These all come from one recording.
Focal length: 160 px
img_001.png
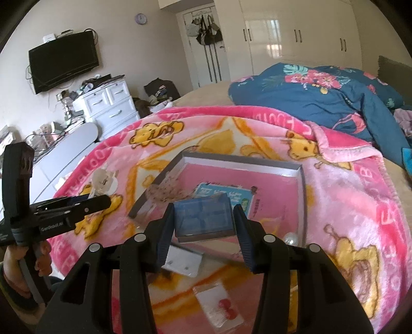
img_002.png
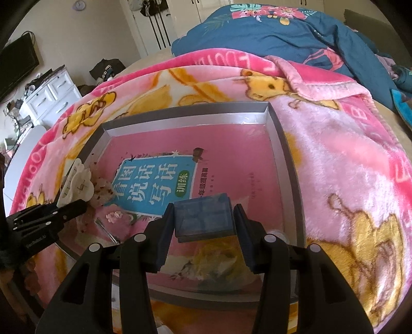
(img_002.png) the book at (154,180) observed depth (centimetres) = 18.6
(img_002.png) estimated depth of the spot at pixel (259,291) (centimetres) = 9.5
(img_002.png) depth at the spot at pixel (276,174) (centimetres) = 16.4
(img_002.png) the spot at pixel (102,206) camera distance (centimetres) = 17.0
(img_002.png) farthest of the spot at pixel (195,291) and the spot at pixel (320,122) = spot at pixel (320,122)
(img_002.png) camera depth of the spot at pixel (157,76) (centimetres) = 37.9
